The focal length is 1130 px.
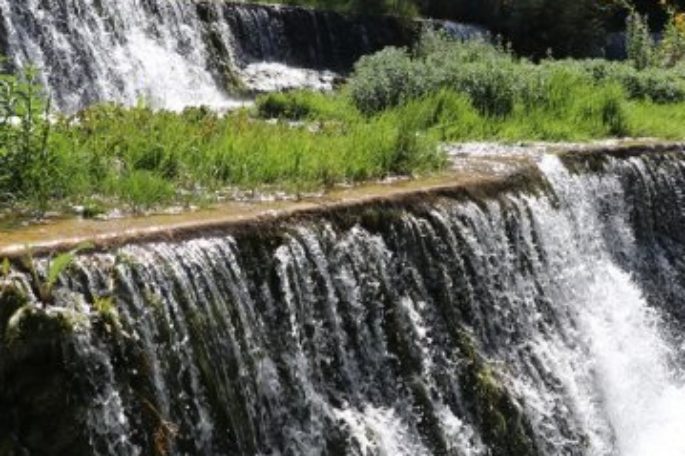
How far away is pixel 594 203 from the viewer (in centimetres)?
900

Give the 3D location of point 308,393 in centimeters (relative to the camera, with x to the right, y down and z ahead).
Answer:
(-17, 84, 570)

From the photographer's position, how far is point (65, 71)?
11.6 m

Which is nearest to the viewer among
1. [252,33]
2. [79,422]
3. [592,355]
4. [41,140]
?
[79,422]

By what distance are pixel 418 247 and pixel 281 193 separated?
3.07 ft

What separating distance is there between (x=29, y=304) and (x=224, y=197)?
2459 mm

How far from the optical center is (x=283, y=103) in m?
10.7

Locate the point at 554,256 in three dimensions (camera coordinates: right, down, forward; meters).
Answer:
(1.49, 0.20, 7.95)

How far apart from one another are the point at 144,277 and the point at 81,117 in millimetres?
3454

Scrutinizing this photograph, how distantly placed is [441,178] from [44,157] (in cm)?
269

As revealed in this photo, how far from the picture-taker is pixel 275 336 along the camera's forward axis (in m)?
5.67

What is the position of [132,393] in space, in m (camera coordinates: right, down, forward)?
(-0.89, 0.71, 4.83)

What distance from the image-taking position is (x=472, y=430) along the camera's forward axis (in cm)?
644

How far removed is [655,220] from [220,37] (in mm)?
6083

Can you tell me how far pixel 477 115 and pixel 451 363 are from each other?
4.34 meters

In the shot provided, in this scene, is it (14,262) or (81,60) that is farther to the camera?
(81,60)

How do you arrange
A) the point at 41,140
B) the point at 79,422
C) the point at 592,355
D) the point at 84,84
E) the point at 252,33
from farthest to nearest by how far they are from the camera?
the point at 252,33, the point at 84,84, the point at 592,355, the point at 41,140, the point at 79,422

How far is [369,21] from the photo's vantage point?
15641 mm

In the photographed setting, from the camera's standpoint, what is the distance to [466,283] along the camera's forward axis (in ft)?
22.8

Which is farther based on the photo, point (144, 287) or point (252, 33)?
point (252, 33)

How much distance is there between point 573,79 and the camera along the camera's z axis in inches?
484

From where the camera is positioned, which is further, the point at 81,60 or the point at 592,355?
the point at 81,60

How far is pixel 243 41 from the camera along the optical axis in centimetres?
1402
